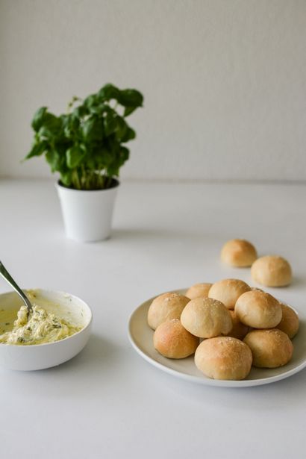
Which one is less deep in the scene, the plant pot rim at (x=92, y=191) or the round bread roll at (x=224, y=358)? round bread roll
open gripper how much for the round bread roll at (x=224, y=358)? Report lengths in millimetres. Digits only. 78
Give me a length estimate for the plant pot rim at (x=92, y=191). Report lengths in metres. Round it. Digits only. 0.12
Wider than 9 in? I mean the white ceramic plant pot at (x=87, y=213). No.
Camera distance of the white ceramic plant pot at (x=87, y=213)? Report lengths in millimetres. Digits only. 1831
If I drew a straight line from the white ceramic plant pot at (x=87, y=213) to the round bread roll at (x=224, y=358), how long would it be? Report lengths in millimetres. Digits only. 589
